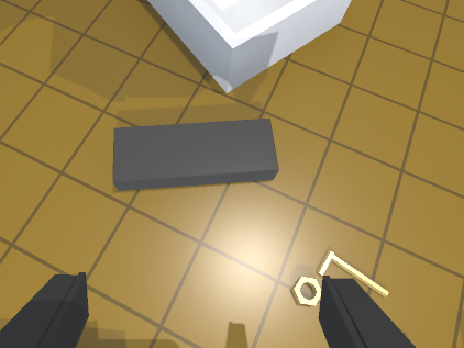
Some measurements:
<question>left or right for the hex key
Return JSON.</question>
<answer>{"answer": "right"}</answer>
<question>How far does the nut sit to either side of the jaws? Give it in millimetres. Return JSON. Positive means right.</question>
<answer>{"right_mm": 56}</answer>
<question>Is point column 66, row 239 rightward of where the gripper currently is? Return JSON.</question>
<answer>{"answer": false}</answer>
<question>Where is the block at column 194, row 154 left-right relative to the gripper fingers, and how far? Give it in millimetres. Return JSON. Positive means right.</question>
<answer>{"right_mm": -7}</answer>
